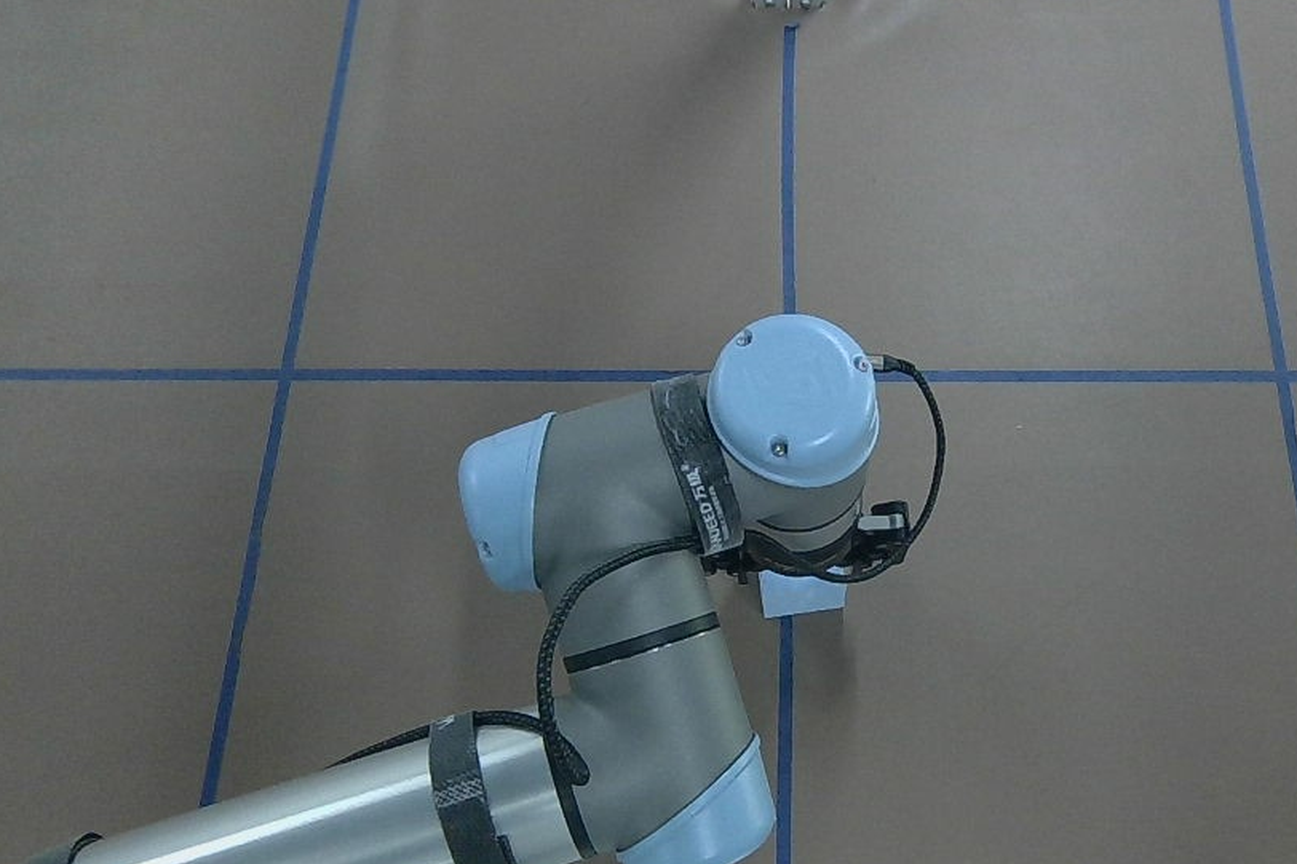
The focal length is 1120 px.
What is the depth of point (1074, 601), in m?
0.833
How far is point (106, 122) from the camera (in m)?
0.977
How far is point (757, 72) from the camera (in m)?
1.011
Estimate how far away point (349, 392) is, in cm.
89.2
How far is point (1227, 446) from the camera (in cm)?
88.3
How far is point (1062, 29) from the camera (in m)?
1.028
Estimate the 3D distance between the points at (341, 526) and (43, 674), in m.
0.225
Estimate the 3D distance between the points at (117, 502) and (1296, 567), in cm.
90.1
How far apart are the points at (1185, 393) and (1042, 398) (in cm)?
11.7
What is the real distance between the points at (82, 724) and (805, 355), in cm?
63.4
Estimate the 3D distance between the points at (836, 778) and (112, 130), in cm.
83.8
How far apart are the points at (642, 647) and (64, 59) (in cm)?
90.4
